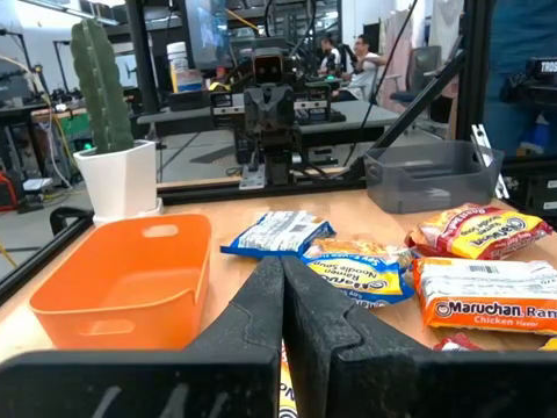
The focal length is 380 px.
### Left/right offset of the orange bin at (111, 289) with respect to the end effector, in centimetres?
18.0 cm to the left, roughly.

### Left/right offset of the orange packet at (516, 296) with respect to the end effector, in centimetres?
21.1 cm to the right, roughly.

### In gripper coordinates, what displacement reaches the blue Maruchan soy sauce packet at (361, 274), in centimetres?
Shift 10.4 cm to the right, 13.7 cm down and 24.7 cm forward.

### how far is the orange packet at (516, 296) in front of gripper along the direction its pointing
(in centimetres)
Around 17.2 cm to go.

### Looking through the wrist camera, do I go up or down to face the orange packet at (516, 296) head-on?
Should be down.

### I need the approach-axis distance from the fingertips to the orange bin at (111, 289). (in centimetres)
About 30.1 cm.

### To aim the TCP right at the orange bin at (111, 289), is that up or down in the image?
Move the hand down.

